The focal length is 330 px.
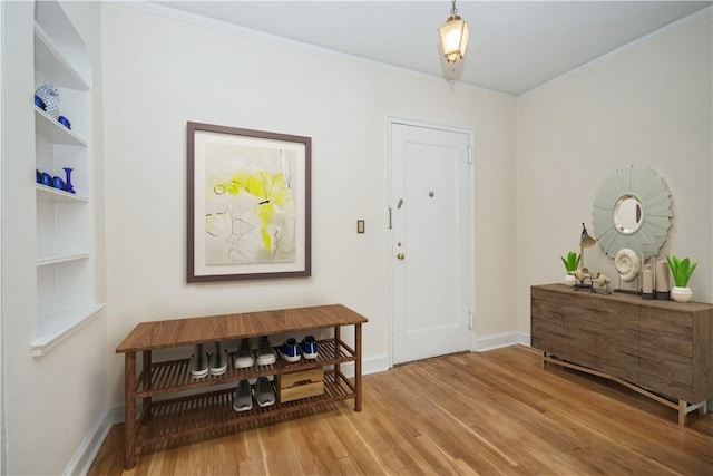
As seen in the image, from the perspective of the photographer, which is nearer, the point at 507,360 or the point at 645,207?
the point at 645,207

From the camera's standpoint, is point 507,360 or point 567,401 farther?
point 507,360

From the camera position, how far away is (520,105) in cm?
334

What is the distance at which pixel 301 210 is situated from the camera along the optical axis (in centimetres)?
238

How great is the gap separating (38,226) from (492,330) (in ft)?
11.2

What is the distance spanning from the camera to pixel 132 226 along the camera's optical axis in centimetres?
198

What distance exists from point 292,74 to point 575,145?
244cm

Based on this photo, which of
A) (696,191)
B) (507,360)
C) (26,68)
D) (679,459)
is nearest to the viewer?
(26,68)

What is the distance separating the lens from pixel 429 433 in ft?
6.11

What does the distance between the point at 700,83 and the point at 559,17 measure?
0.99 m

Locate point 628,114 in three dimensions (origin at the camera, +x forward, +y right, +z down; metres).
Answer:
(2.50, 2.06, -0.94)

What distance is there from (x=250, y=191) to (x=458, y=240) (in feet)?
6.20

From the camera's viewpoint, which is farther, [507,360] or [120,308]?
[507,360]

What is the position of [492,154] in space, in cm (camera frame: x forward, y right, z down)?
(323, 133, -82)

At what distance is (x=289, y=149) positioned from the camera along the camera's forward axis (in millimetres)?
2352

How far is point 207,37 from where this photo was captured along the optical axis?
85.4 inches

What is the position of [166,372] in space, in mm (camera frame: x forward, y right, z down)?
(1939, -1115, 791)

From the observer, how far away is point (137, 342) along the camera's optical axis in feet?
5.30

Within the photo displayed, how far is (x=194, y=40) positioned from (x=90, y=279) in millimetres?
1583

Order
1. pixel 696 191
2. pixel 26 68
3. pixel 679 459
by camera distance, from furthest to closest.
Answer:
1. pixel 696 191
2. pixel 679 459
3. pixel 26 68

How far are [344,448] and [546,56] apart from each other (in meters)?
3.13

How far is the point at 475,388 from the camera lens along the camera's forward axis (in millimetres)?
2398

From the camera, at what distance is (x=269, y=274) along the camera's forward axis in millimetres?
2289
